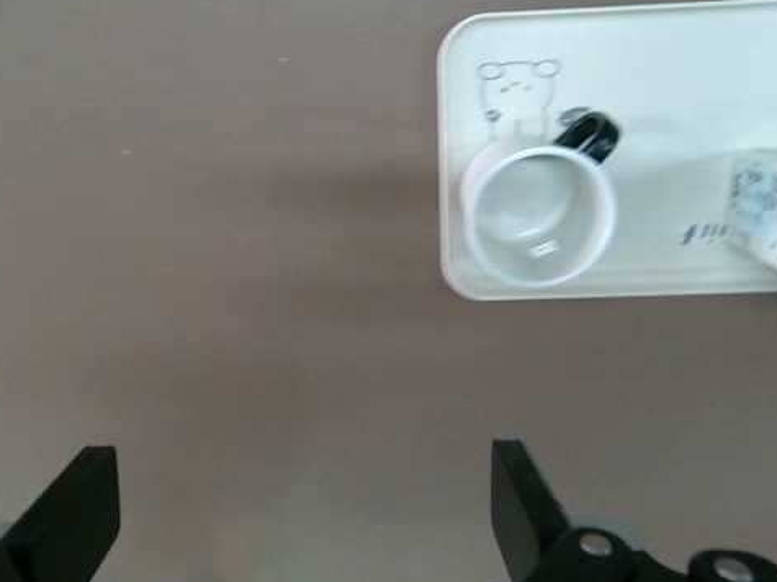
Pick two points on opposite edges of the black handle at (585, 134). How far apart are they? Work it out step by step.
Physical size ≈ 3.4 cm
Opposite edges: (573, 123), (607, 156)
Size in the image = √((607 - 573)² + (156 - 123)²) = 47 px
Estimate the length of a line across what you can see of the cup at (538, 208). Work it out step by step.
Physical size ≈ 9.9 cm
Opposite edges: (465, 231), (612, 187)
Size in the image = √((612 - 465)² + (231 - 187)²) = 153 px
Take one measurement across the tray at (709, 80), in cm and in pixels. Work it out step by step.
Physical size ≈ 22.1 cm
Opposite edges: (649, 5), (658, 293)
Size in the image = √((658 - 649)² + (293 - 5)²) = 288 px
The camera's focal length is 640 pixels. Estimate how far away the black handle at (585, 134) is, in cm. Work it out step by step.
Distance = focal length · physical size / size in the image = 640 · 3.4 / 47 = 46.3 cm
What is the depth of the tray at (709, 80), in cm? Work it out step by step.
Distance = focal length · physical size / size in the image = 640 · 22.1 / 288 = 49.1 cm
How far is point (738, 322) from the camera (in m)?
0.511
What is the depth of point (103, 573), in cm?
61.4
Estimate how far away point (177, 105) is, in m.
0.489
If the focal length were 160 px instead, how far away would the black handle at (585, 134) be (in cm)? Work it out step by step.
Distance = focal length · physical size / size in the image = 160 · 3.4 / 47 = 11.6 cm
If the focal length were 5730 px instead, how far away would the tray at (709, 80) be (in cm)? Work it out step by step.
Distance = focal length · physical size / size in the image = 5730 · 22.1 / 288 = 439.7 cm
